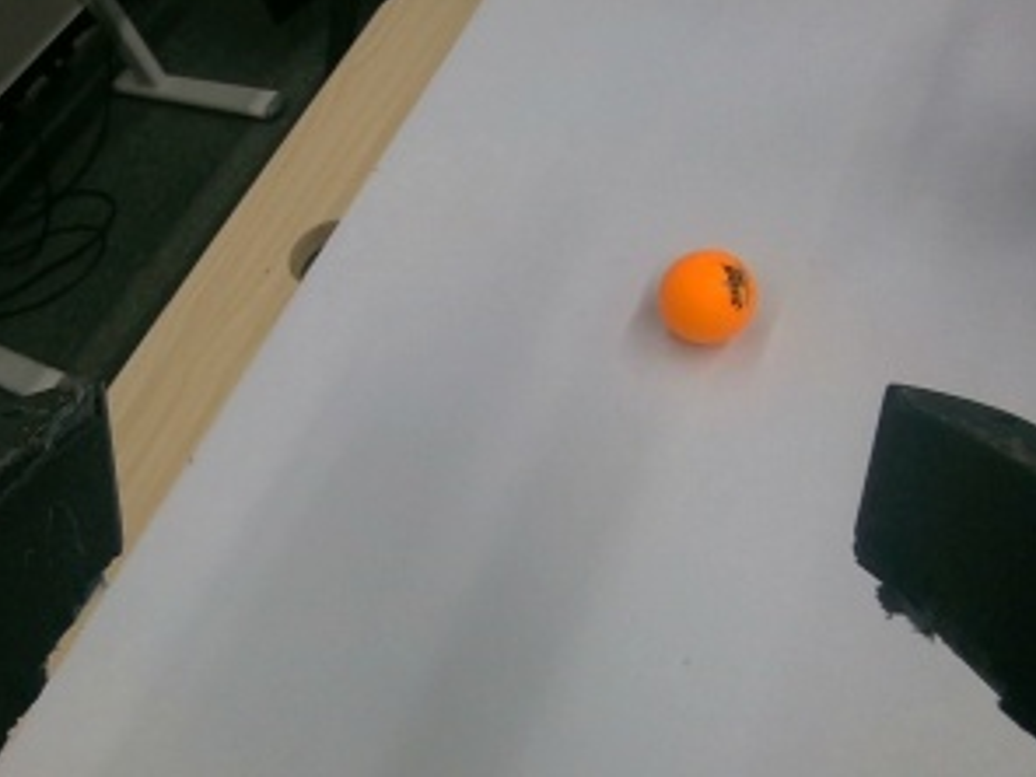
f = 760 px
Operator: Grasp planning: width of the ball at [705, 295] in mm?
Robot: 39
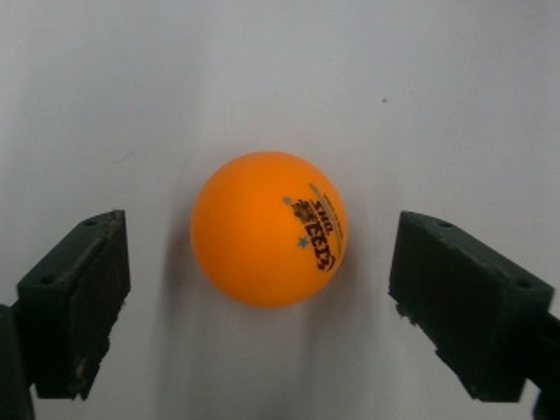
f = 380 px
Operator: Grasp planning: width of the orange ball at [272, 230] in mm?
Robot: 37
